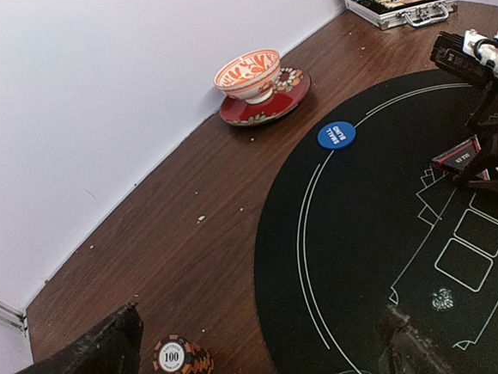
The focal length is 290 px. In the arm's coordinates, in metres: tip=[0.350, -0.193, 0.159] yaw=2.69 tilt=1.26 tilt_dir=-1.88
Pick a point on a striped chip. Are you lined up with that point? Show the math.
Striped chip: pixel (172, 356)
Where the gripper would land if lowered straight down: (331, 369)
Gap right in the image: about -0.121 m
Gap up in the image: about 0.010 m
Image right, in the arm's axes = (cos(yaw), sin(yaw)) = (cos(2.69), sin(2.69)) = (-0.900, 0.436)
Image up, in the arm's axes = (-sin(yaw), cos(yaw)) = (-0.436, -0.900)
Move = gap right * image right + gap up * image up = -0.121 * (-0.900, 0.436) + 0.010 * (-0.436, -0.900) = (0.105, -0.062) m
New position = tip + move = (0.350, -0.193) + (0.105, -0.062) = (0.455, -0.255) m
Distance to move = sqrt(0.105^2 + (-0.062)^2) = 0.122 m
Lined up (within 0.02 m)? 0.122 >= 0.02, so no
